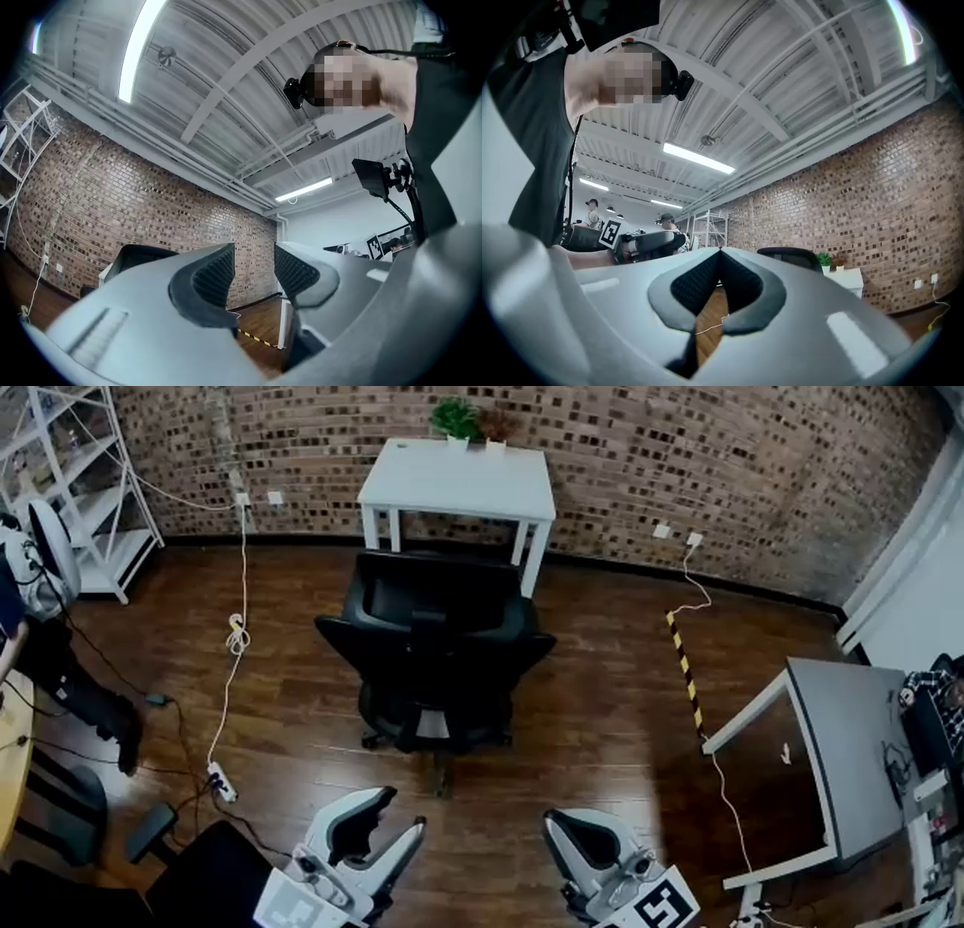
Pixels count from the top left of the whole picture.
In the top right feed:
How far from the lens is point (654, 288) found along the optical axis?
0.042 m

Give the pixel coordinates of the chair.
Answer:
(791,257)
